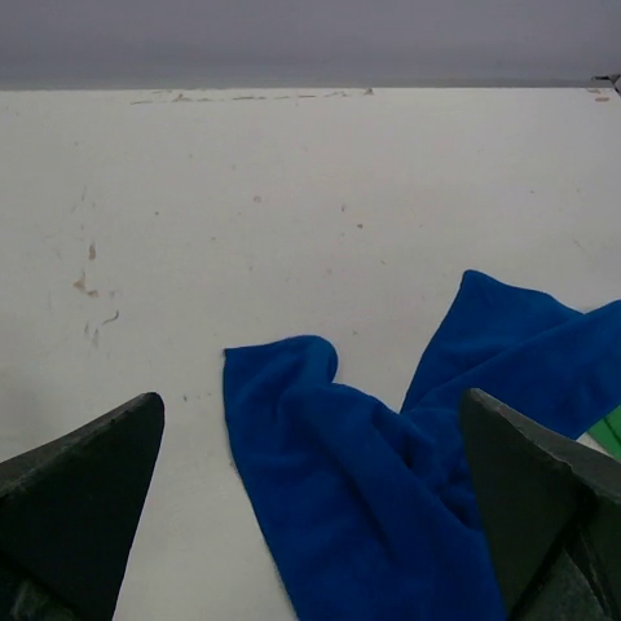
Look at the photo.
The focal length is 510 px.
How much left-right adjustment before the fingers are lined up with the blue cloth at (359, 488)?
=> right: 23 mm
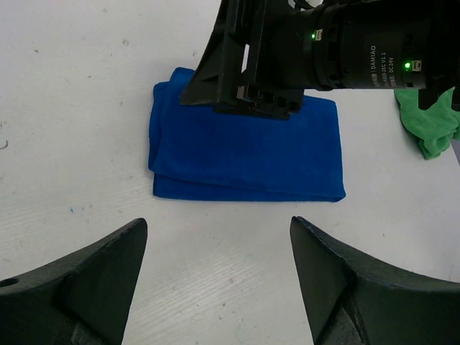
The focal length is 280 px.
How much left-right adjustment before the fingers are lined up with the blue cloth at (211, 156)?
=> left: 20 mm
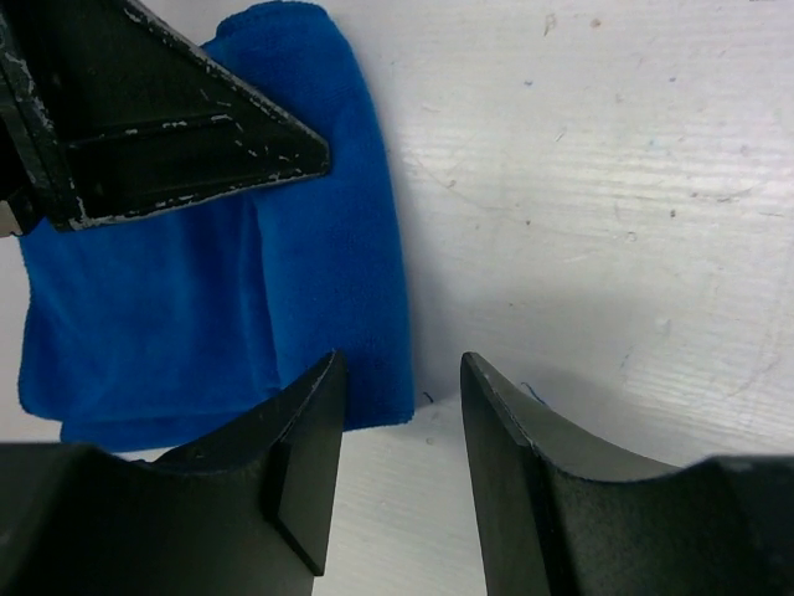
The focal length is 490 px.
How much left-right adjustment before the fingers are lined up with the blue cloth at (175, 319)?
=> left: 106 mm
